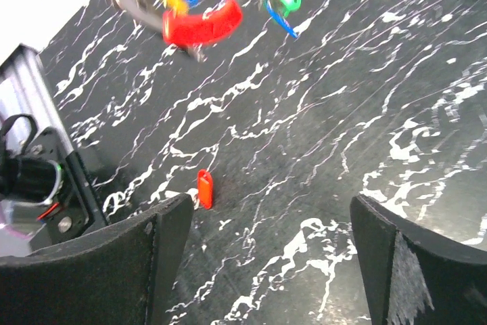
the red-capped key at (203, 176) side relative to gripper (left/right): left
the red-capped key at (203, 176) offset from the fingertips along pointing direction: 11.1 centimetres
